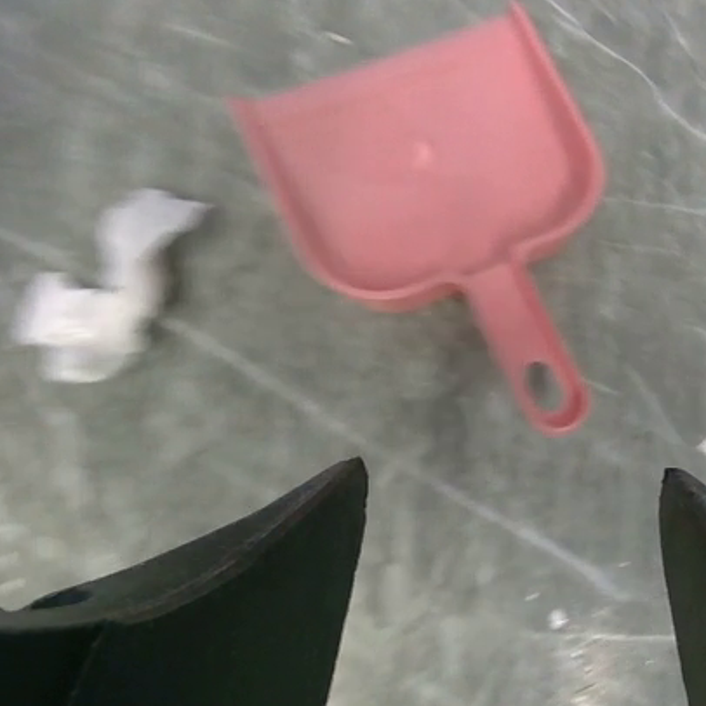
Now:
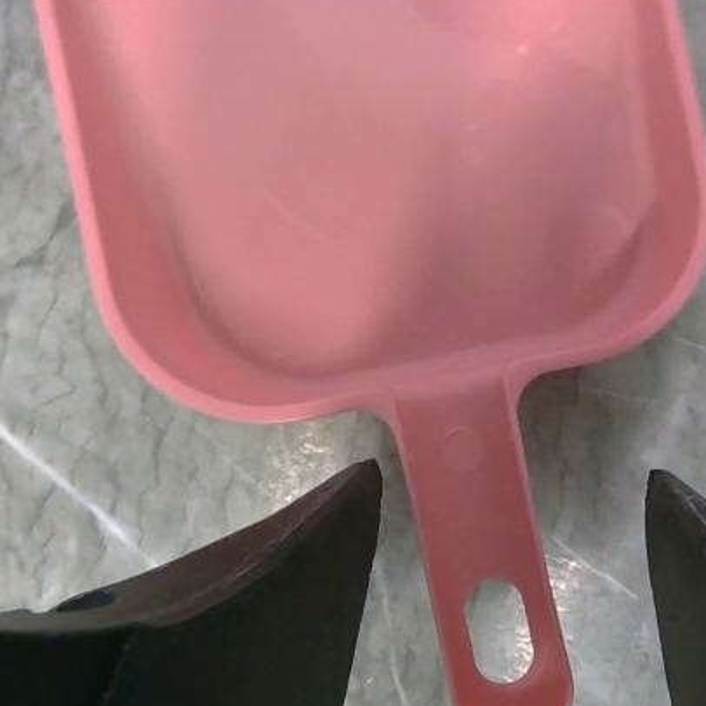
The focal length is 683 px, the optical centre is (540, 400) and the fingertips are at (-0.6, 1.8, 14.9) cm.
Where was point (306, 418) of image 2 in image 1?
[418, 294]
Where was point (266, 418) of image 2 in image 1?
[396, 294]
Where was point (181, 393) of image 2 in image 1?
[351, 291]
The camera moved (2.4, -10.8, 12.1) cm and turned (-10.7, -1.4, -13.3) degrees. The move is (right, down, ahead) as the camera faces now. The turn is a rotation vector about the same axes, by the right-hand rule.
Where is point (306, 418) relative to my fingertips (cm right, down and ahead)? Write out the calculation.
Same point in image 1: (418, 294)
Lens distortion: small
With the camera's turn undone = (418, 294) rotated by (10.7, 1.4, 13.3) degrees = (473, 135)
Shift in y = 135 − 418 = -283 px
Pixels from centre = 135 − 400 = -265 px
Depth = (focal length × move down − pixels from centre × move ahead) / shift = (683 × (-10.8) − (-265) × 12.1) / (-283) = (-7376.4 − (-3206.5)) / (-283) = -4169.9 / (-283) = 14.7 cm
Right of the camera = (x − centre x) × depth / focal length = (306 − 540) × 14.7 / 683 = -5.0 cm
Down from the camera = (y − centre y) × depth / focal length = (418 − 400) × 14.7 / 683 = 0.4 cm
Offset = (right, down, depth) − fingertips = (-5.0, 0.4, 14.7) − (-0.6, 1.8, 14.9) = (-4.4, -1.4, -0.2) cm
Between the fingers? maybe
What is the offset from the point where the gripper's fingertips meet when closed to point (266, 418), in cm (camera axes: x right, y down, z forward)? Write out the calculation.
Same point in image 1: (396, 294)
Lens distortion: small
With the camera's turn undone = (396, 294) rotated by (10.7, 1.4, 13.3) degrees = (451, 129)
Shift in y = 129 − 418 = -289 px
Pixels from centre = 129 − 400 = -271 px
Depth = (focal length × move down − pixels from centre × move ahead) / shift = (683 × (-10.8) − (-271) × 12.1) / (-289) = (-7376.4 − (-3279.1)) / (-289) = -4097.3 / (-289) = 14.2 cm
Right of the camera = (x − centre x) × depth / focal length = (266 − 540) × 14.2 / 683 = -5.7 cm
Down from the camera = (y − centre y) × depth / focal length = (418 − 400) × 14.2 / 683 = 0.4 cm
Offset = (right, down, depth) − fingertips = (-5.7, 0.4, 14.2) − (-0.6, 1.8, 14.9) = (-5.1, -1.4, -0.7) cm
Between the fingers? no
